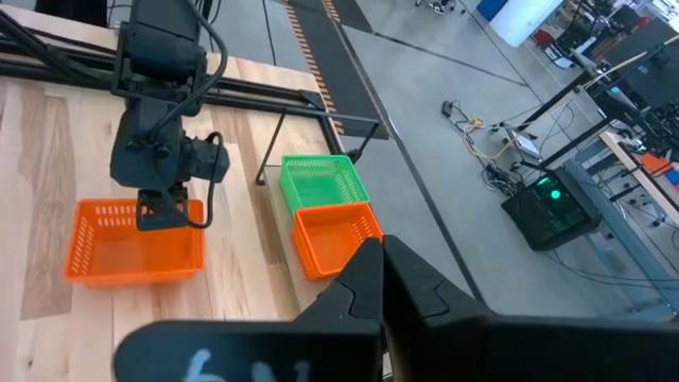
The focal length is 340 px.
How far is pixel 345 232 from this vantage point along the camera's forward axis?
653 millimetres

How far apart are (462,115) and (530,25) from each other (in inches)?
119.91

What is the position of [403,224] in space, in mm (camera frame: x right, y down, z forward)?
(390, 209, 2226)

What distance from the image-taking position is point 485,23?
19.072ft

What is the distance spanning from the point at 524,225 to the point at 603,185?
1028 millimetres

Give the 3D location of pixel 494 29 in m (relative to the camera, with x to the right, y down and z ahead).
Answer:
(2.530, -2.737, 5.651)

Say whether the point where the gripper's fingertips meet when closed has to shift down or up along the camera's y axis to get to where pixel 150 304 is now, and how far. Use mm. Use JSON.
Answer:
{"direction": "down", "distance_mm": 136}

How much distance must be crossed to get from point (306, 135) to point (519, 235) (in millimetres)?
2635

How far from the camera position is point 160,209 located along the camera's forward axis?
1.287ft

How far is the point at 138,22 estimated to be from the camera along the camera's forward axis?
320mm

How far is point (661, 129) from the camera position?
283.6 centimetres

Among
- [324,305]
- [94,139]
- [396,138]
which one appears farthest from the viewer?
[396,138]

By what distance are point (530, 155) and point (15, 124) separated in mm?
3942

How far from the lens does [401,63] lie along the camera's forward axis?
366.1cm

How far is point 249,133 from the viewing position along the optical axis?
2.445 feet

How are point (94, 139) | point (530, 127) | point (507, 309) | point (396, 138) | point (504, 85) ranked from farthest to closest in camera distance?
point (504, 85) > point (530, 127) > point (396, 138) > point (507, 309) > point (94, 139)

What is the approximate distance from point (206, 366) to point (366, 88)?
10.127 ft

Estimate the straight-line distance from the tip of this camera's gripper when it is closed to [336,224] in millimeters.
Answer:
542

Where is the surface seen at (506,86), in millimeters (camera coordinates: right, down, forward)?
(2381, -1551, 4947)

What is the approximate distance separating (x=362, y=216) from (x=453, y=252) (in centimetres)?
185.9

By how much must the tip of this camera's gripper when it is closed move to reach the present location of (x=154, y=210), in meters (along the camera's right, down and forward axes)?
(-0.229, 0.003, 0.280)

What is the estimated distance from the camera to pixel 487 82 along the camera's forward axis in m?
4.64

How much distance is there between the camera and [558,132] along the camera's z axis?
3887mm

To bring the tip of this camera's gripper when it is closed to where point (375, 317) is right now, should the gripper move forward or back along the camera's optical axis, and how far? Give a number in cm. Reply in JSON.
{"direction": "back", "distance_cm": 5.0}

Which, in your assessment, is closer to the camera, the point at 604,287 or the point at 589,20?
the point at 604,287

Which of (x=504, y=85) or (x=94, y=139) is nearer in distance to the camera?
(x=94, y=139)

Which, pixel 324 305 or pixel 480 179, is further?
pixel 480 179
